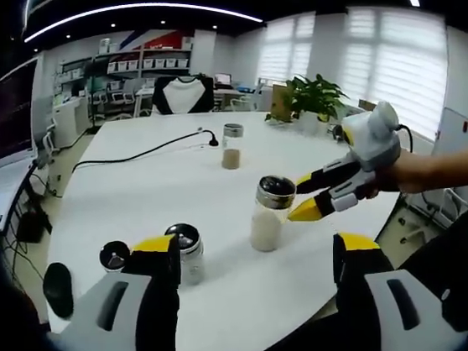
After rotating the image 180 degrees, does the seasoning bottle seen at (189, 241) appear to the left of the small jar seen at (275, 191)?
no
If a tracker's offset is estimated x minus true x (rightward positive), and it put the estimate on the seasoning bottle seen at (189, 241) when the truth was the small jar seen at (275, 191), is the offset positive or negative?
negative
